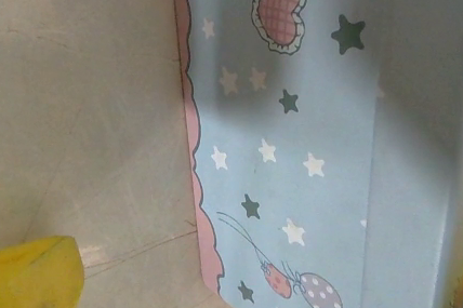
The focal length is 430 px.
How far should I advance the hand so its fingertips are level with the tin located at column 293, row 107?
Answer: roughly 6 mm
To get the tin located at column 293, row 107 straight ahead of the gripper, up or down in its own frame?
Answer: up
